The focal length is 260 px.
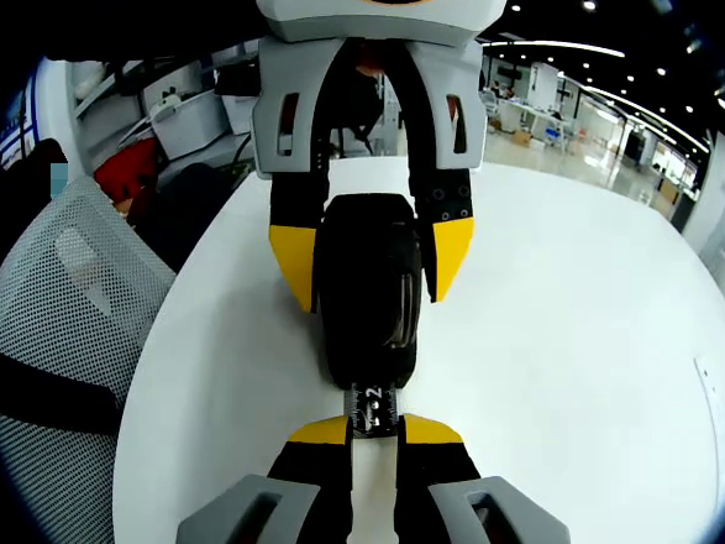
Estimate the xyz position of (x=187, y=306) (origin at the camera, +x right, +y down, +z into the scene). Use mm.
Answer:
(-156, 28, 194)

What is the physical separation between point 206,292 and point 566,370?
29.5 centimetres

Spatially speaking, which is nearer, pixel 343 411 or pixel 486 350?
pixel 343 411

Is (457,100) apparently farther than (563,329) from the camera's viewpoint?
No

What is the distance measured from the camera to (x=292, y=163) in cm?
9.7

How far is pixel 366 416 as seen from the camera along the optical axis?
0.113 metres

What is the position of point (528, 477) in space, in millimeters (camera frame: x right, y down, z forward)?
(90, 113, 89)

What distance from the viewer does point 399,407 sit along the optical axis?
0.432 feet

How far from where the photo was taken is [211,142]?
973 mm

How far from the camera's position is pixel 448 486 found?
0.047m

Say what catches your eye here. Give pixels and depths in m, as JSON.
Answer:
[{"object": "blade", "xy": [373, 407], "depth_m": 0.117}]

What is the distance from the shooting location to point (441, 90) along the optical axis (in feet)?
0.269

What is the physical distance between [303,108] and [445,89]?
5.6 cm

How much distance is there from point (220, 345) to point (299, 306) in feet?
0.222

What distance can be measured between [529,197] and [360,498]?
0.392m

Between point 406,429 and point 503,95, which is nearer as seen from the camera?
point 406,429

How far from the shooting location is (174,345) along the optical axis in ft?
0.537

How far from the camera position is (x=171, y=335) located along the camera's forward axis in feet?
0.558
